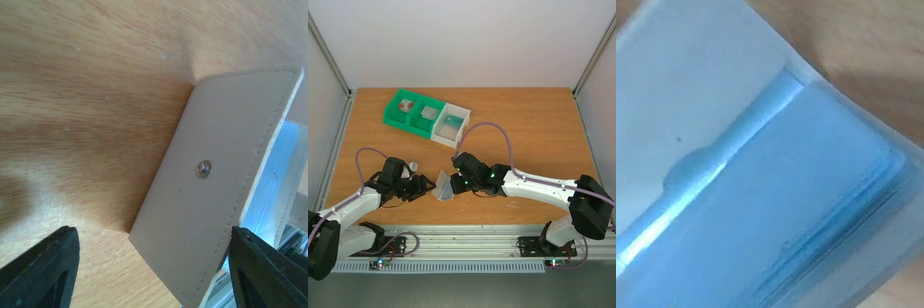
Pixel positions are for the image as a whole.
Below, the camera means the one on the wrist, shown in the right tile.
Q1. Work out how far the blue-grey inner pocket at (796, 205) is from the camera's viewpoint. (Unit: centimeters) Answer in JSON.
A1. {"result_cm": 17.6}

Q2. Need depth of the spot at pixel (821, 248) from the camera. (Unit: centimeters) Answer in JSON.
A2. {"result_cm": 17.4}

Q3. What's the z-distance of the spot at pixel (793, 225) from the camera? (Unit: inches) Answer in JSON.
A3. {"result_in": 6.9}

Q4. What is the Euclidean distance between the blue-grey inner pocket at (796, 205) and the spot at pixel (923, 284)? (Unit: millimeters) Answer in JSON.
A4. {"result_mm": 46}

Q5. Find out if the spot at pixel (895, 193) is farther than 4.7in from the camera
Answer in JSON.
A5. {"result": true}

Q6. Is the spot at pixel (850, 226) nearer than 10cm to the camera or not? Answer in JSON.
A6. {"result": false}

